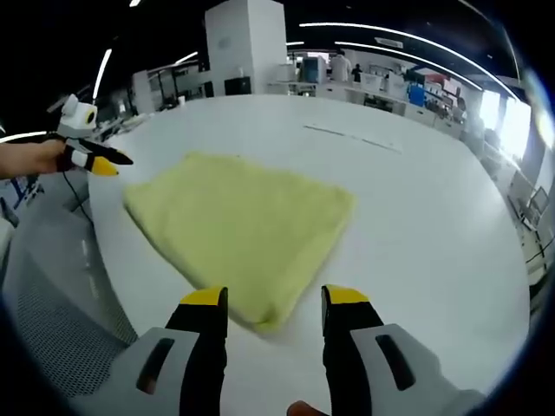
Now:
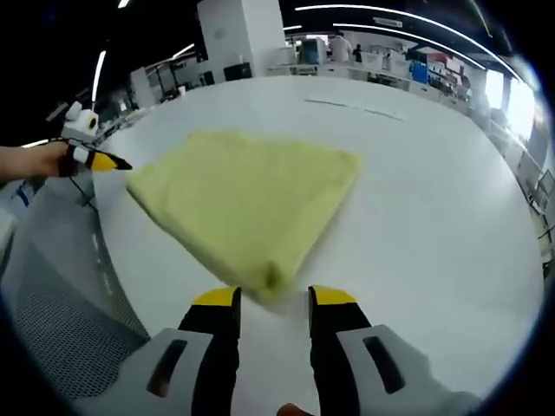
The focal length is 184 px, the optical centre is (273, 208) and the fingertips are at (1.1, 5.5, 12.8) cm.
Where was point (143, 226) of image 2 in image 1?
[141, 249]
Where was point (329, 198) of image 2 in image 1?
[324, 239]
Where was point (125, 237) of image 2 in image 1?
[123, 258]
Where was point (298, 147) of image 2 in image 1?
[295, 181]
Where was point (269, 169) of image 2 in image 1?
[262, 202]
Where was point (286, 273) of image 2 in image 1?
[282, 311]
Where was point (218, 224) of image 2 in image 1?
[214, 257]
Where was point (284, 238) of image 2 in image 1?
[278, 277]
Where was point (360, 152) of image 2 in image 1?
[355, 186]
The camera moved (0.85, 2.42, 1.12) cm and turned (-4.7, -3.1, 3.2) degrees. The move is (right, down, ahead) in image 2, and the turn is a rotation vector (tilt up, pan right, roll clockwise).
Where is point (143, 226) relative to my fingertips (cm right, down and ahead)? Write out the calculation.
In image 1: (141, 249)
Lens distortion: too large to triangulate
Depth ~ 20.6 cm
Right of the camera ~ -17.9 cm
Down from the camera ~ 2.5 cm
Offset = (right, down, depth) - fingertips = (-17.9, 2.5, 20.6) - (1.1, 5.5, 12.8) = (-19.0, -3.0, 7.8) cm
Between the fingers? no
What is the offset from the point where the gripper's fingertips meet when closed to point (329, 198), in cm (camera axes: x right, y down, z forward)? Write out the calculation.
In image 1: (324, 239)
Lens distortion: small
Without the rotation = (324, 239) rotated by (4.7, 3.1, -3.2) degrees = (336, 221)
Disparity in y = 221 - 198 = 23 px
Pixels from centre = 221 - 208 = 13 px
Depth = (focal length * move down - pixels from centre * move ahead) / disparity = (184 * 2.42 - 13 * 1.12) / 23 = (445.28 - 14.56) / 23 = 430.72 / 23 = 18.7 cm
Right of the camera ~ 5.9 cm
Down from the camera ~ -1.0 cm
Offset = (right, down, depth) - fingertips = (5.9, -1.0, 18.7) - (1.1, 5.5, 12.8) = (4.8, -6.5, 5.9) cm
Between the fingers? no
